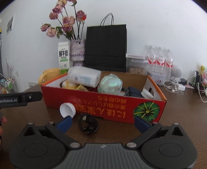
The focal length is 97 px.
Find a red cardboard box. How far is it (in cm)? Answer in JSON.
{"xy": [103, 108], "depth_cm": 20.9}
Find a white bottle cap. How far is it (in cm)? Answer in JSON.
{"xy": [67, 110], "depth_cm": 21.9}
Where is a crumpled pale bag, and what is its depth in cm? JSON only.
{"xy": [110, 84], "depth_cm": 24.1}
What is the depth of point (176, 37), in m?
0.43
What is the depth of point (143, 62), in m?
0.47
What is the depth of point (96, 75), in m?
0.24
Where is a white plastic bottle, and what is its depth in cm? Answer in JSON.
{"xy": [84, 77], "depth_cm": 24.4}
